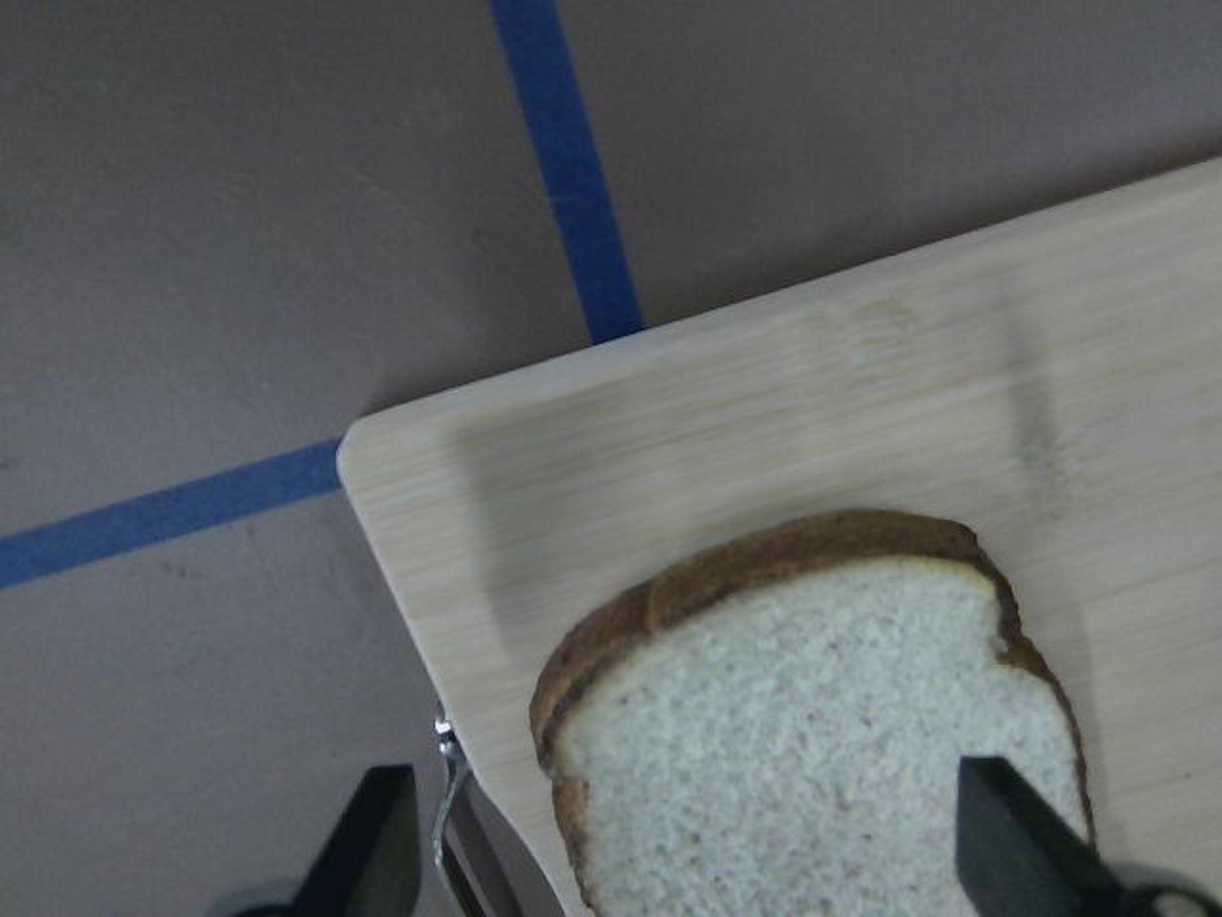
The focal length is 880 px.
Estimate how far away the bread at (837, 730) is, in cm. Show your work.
True size ≈ 9.7 cm
Edges: (557, 813), (1046, 669)
Size in pixels = √((1046 − 557)² + (813 − 669)²) = 510 px
Distance from the camera = focal length × true size ÷ size in pixels = 880 × 9.7 ÷ 510 = 16.7 cm
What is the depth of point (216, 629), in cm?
18.0
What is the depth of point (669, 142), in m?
0.149
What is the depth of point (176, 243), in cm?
15.0
